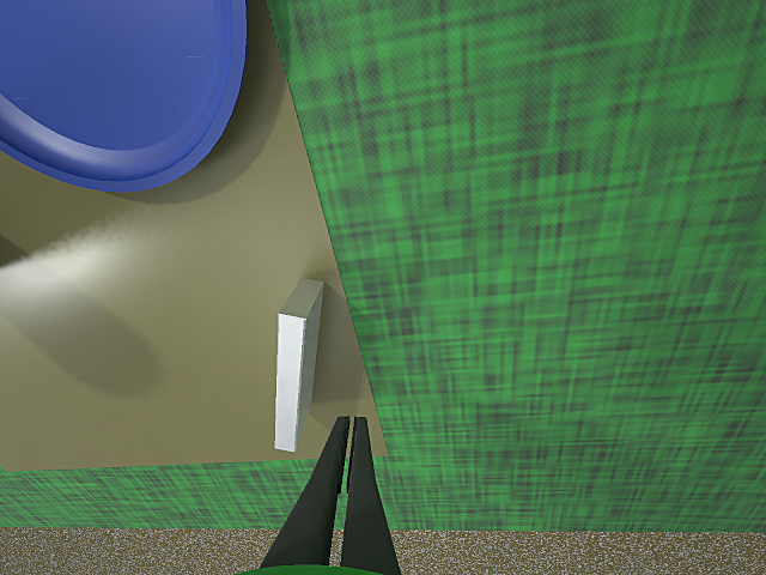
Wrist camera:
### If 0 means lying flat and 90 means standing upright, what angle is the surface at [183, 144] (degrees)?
28°

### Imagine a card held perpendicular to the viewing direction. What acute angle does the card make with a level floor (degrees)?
30°

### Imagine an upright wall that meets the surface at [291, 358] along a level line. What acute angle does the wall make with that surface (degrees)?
90°

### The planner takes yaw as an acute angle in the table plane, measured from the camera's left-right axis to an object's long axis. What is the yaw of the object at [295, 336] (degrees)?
80°

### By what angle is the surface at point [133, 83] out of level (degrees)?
0°

